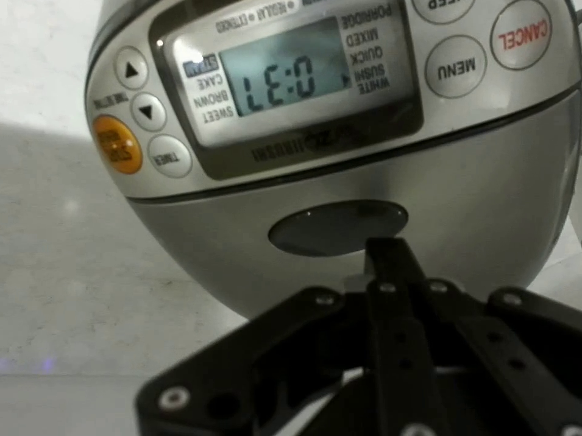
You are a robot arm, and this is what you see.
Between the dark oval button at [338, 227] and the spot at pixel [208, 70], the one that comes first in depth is the spot at pixel [208, 70].
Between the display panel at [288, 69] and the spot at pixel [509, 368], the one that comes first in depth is the spot at pixel [509, 368].
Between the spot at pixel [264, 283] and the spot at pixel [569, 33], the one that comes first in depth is the spot at pixel [569, 33].
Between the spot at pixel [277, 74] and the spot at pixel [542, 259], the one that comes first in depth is the spot at pixel [277, 74].
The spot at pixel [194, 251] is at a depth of 21 centimetres.
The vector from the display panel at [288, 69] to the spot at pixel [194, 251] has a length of 10 centimetres.
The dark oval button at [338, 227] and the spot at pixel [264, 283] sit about 5 centimetres from each other.
